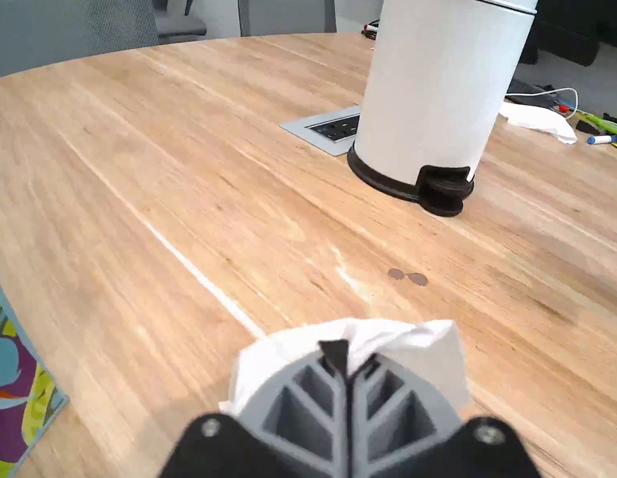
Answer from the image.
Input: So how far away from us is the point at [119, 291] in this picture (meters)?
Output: 0.314 meters
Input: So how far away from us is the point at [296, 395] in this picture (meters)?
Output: 0.090 meters
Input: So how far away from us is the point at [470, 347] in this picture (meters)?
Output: 0.307 meters
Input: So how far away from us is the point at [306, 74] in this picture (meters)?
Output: 0.847 meters
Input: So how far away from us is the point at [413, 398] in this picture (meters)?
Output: 0.087 meters
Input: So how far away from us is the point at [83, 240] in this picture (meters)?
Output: 0.354 meters
